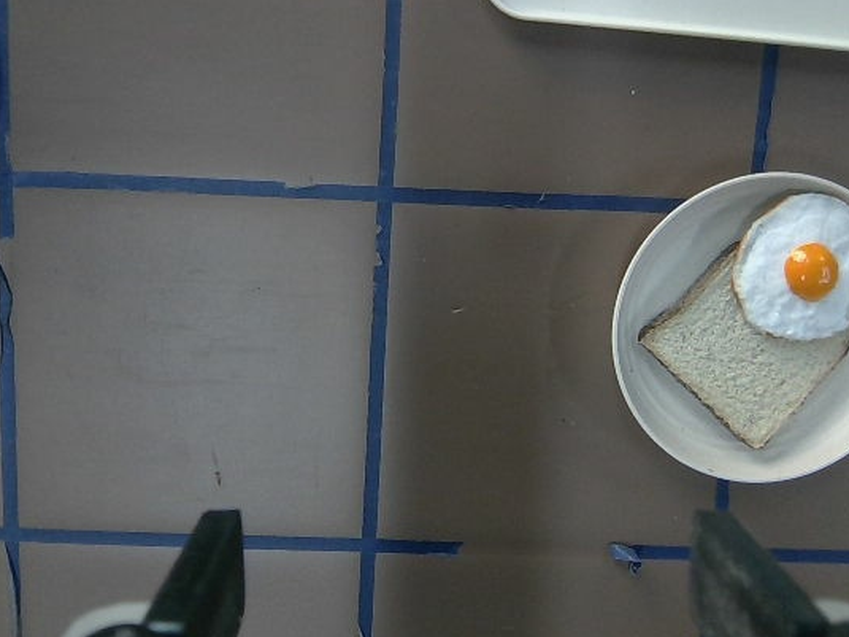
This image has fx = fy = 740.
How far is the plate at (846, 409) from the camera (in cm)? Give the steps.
Actual span ≈ 20.1 cm
Edges: (760, 175), (760, 482)
Span in pixels = 482 - 175 = 307 px
Depth = focal length × actual span / span in pixels = 740 × 20.1 / 307 = 48.4 cm
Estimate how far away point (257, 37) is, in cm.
46.3
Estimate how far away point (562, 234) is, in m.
0.48
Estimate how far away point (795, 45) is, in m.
0.47
